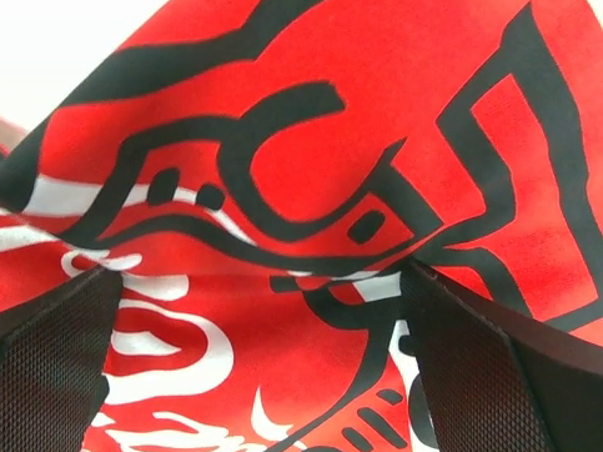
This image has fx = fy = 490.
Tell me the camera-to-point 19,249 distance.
Depth: 12.3 centimeters.
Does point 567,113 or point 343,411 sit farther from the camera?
The farther one is point 343,411.
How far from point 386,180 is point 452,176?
1.8 centimeters or so.
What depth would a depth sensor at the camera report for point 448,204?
It's roughly 13.2 centimeters from the lens.
